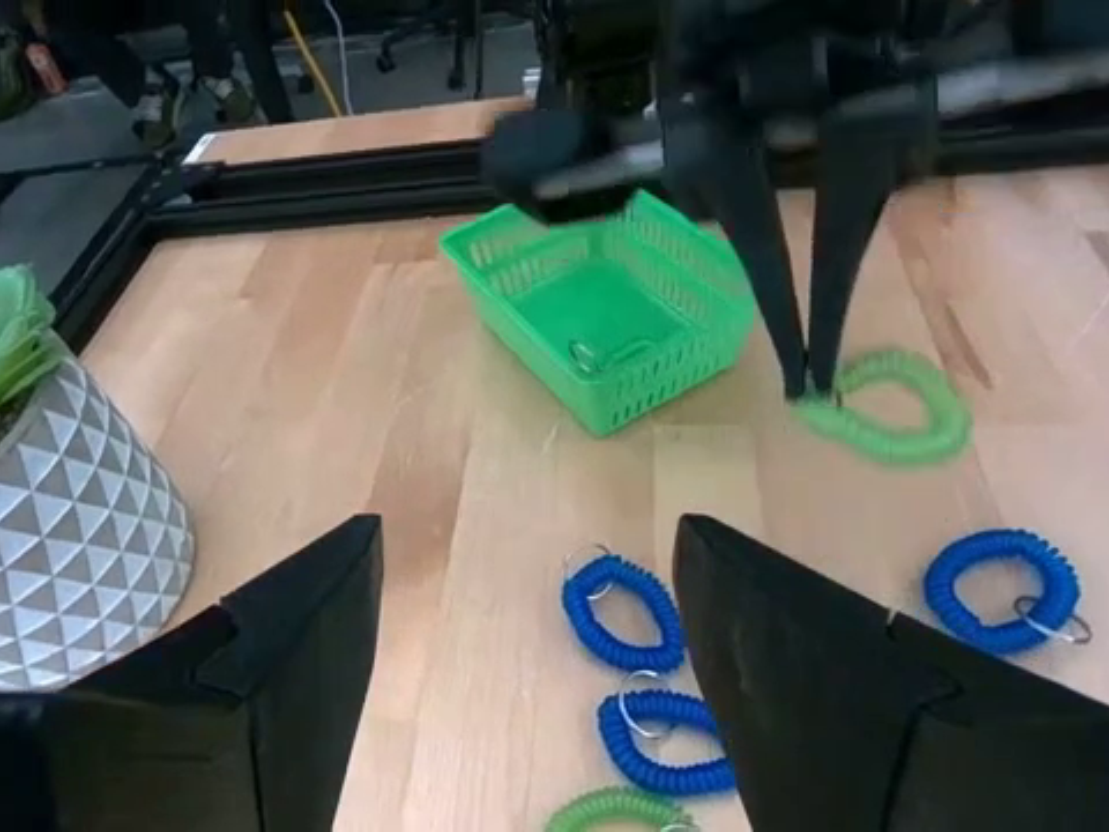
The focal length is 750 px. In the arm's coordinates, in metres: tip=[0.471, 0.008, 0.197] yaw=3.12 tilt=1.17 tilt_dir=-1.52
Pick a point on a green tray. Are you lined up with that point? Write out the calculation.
Green tray: at (613, 299)
Going straight down, the gripper lands: below the image
Error right in the image ≈ 0.048 m
Error up in the image ≈ 0.310 m
Image right, in the arm's axes = (cos(yaw), sin(yaw)) = (cos(3.12), sin(3.12)) = (-1.000, 0.022)
Image up, in the arm's axes = (-sin(yaw), cos(yaw)) = (-0.022, -1.000)
Move = error right * image right + error up * image up = 0.048 * (-1.000, 0.022) + 0.310 * (-0.022, -1.000) = (-0.055, -0.309) m
Target = tip + move = (0.471, 0.008) + (-0.055, -0.309) = (0.416, -0.301) m
Distance to move = sqrt((-0.055)^2 + (-0.309)^2) = 0.314 m
Lined up (within 0.02 m)? 0.314 >= 0.02, so no
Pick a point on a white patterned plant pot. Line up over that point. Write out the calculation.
White patterned plant pot: at (19, 581)
Going straight down, the gripper lands: below the image
Error right in the image ≈ -0.205 m
Error up in the image ≈ 0.100 m
Image right, in the arm's axes = (cos(yaw), sin(yaw)) = (cos(3.12), sin(3.12)) = (-1.000, 0.022)
Image up, in the arm's axes = (-sin(yaw), cos(yaw)) = (-0.022, -1.000)
Move = error right * image right + error up * image up = -0.205 * (-1.000, 0.022) + 0.100 * (-0.022, -1.000) = (0.203, -0.105) m
Target = tip + move = (0.471, 0.008) + (0.203, -0.105) = (0.674, -0.097) m
Distance to move = sqrt(0.203^2 + (-0.105)^2) = 0.229 m
Lined up to begin with (within 0.02 m)? 0.229 >= 0.02, so no
